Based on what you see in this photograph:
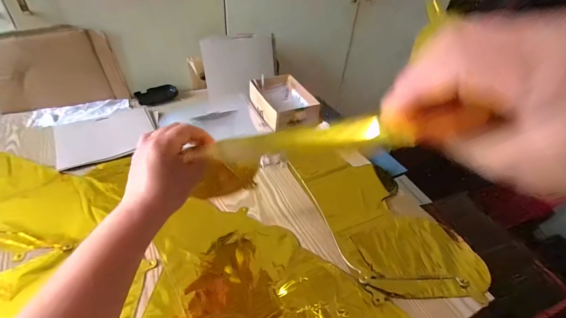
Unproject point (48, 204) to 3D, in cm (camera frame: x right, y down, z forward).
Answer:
(-41.7, 8.0, 50.6)

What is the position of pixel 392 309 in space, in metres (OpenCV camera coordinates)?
(0.155, 0.213, 0.402)

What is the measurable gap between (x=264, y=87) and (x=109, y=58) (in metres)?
0.404

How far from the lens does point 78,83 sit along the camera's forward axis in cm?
75.0

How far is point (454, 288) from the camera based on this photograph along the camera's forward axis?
431 millimetres

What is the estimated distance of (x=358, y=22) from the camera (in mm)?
1041

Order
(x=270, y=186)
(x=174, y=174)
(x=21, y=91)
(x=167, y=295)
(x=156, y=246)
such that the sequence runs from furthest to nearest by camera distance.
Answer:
(x=21, y=91) > (x=270, y=186) > (x=156, y=246) > (x=167, y=295) > (x=174, y=174)

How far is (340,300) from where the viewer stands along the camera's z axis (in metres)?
0.406

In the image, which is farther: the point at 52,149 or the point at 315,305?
the point at 52,149

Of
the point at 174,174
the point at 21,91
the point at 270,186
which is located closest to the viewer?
the point at 174,174

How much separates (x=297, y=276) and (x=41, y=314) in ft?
1.030

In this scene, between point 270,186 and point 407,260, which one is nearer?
point 407,260

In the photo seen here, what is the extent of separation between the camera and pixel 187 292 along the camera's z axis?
401 millimetres

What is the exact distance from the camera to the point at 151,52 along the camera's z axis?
2.527 ft

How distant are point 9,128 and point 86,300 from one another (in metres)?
0.678

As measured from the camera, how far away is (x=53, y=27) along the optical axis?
0.648 meters

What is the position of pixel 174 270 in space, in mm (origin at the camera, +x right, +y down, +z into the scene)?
(-162, 166, 425)

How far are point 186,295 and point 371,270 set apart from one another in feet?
0.908

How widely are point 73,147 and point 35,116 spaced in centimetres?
19.1

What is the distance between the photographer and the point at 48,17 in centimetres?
62.9

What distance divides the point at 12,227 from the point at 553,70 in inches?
26.20

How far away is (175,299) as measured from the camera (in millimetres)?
392

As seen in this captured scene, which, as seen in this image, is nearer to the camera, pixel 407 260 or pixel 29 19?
pixel 407 260
